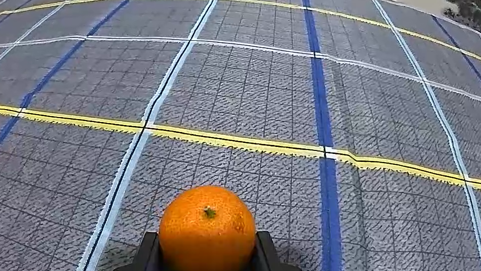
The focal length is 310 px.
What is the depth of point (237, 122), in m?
0.177
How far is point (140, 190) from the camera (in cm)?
14.9
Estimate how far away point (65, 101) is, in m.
0.198
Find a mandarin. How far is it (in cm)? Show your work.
Pixel: (206, 234)
Edge pixels: (158, 234), (255, 234)
Span in the image = 255 - 158 = 97 px
Actual span ~ 3.5 cm
Depth = focal length * actual span / span in the image = 310 * 3.5 / 97 = 11.2 cm
